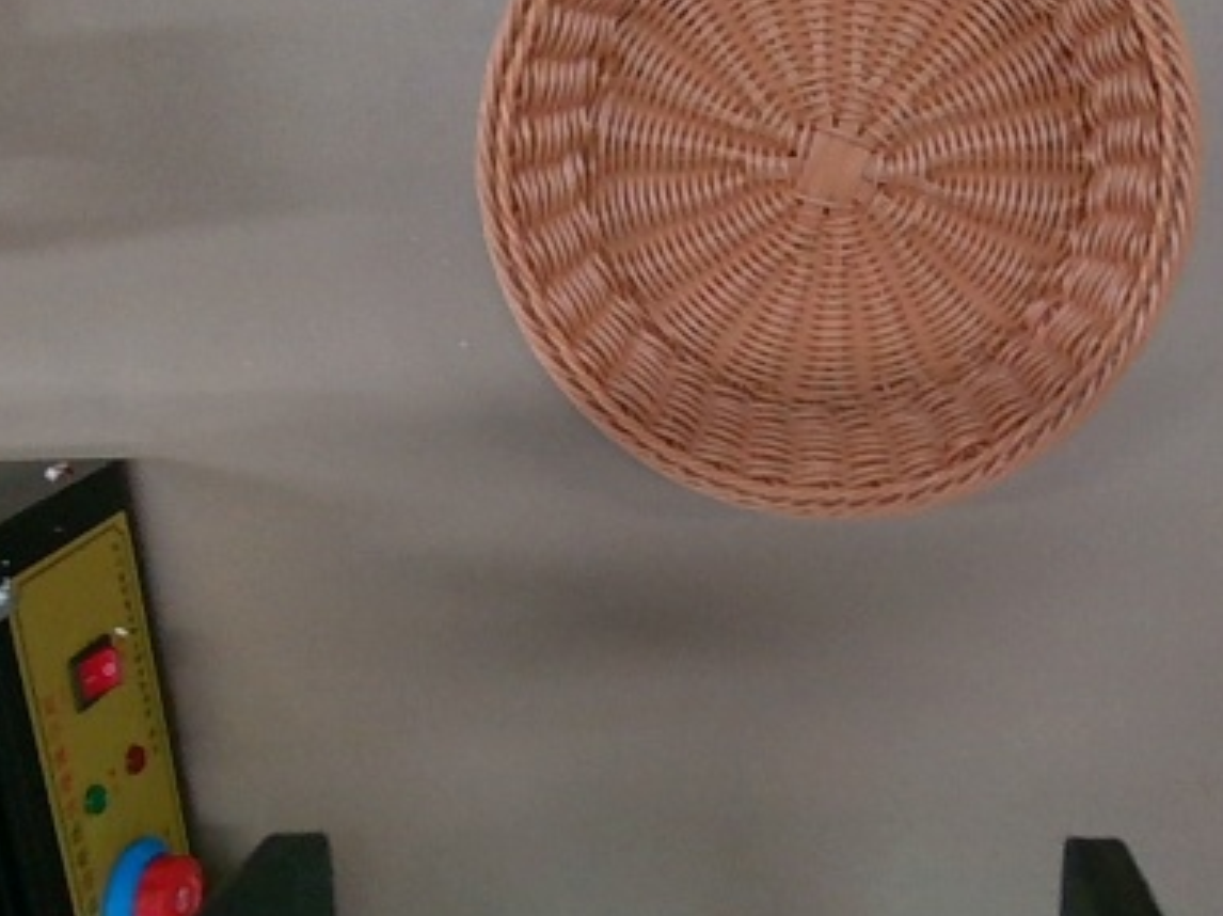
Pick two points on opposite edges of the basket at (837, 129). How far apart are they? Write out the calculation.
True size ≈ 28.8 cm
Edges: (481, 147), (1195, 147)
Size in pixels = 1195 - 481 = 714 px
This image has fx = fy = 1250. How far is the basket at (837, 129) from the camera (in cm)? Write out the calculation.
Distance from the camera = focal length × true size / size in pixels = 1250 × 28.8 / 714 = 50.4 cm
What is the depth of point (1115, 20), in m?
0.500
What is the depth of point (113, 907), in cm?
57.6
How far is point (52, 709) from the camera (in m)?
0.535
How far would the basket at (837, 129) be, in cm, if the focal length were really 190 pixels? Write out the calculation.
Distance from the camera = focal length × true size / size in pixels = 190 × 28.8 / 714 = 7.7 cm
